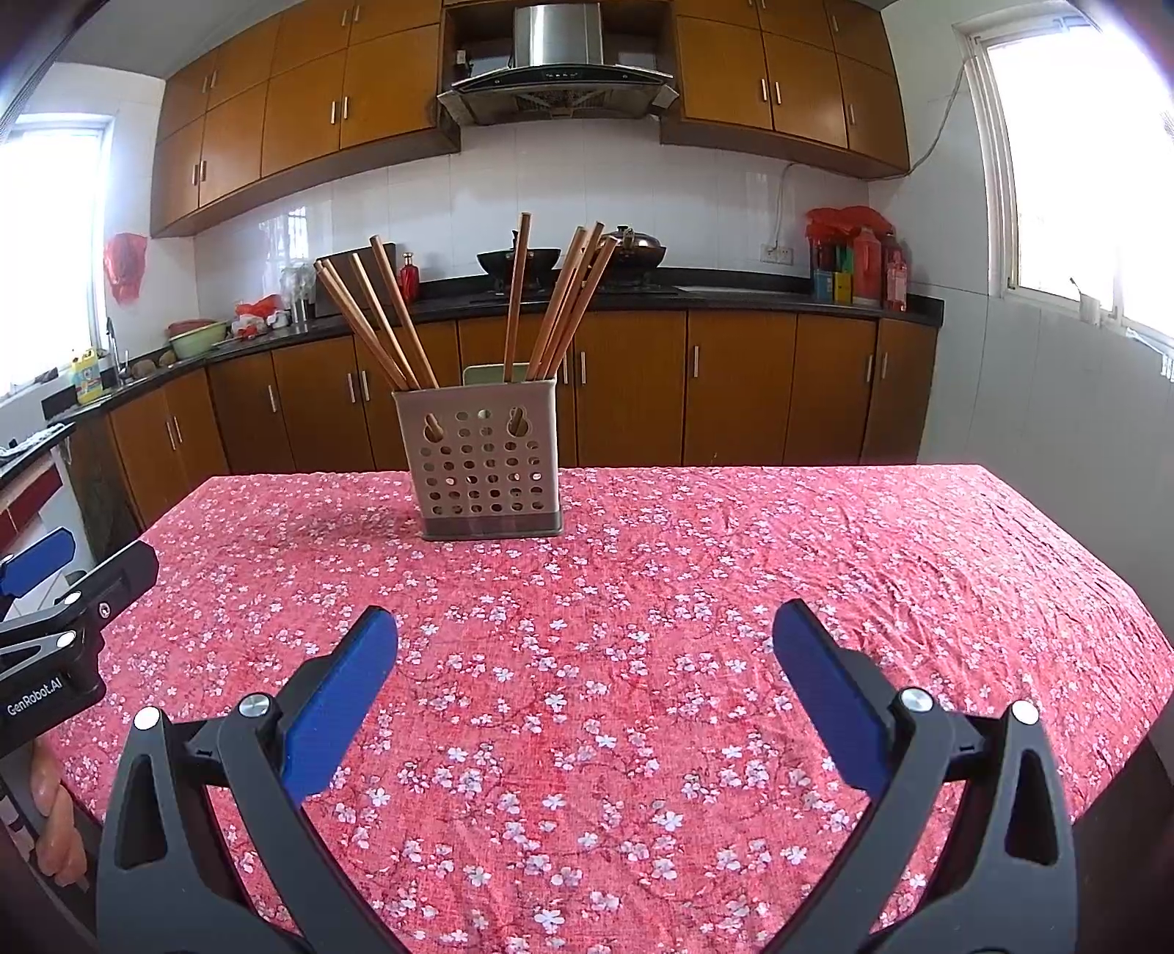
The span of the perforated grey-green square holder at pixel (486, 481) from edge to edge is 128 mm.
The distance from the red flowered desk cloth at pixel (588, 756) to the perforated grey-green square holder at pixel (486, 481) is 242 mm.
